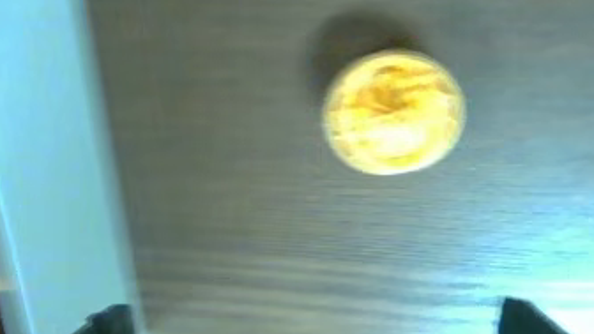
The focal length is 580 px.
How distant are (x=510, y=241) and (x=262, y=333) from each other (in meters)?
0.133

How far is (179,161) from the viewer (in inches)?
11.00

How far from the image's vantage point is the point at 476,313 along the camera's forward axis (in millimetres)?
291

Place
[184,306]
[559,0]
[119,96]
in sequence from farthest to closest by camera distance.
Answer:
[184,306] > [119,96] > [559,0]

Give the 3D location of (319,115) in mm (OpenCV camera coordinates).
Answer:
(10, -24, 267)

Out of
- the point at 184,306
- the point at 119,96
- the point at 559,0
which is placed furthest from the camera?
the point at 184,306

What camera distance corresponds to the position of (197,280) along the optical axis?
29.9 cm

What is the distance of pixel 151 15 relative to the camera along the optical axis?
259 millimetres

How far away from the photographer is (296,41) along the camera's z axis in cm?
25.7

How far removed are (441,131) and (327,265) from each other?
0.093 meters

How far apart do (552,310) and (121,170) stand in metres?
0.224

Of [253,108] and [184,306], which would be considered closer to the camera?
[253,108]

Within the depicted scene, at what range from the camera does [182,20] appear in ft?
0.847

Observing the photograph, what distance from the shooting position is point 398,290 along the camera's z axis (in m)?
0.291

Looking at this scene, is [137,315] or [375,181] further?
[137,315]

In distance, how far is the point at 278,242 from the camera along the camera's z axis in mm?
288

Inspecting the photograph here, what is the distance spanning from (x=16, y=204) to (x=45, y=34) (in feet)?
0.237

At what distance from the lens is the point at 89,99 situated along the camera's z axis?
270 millimetres

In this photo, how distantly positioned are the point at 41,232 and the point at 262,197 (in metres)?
0.099

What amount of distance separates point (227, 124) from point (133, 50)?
0.056m

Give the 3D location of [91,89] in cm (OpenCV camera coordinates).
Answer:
(-9.8, -3.7, 27.1)

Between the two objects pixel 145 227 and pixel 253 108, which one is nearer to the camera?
pixel 253 108

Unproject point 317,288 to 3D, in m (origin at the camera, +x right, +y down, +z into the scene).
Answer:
(0.010, 0.061, 0.294)
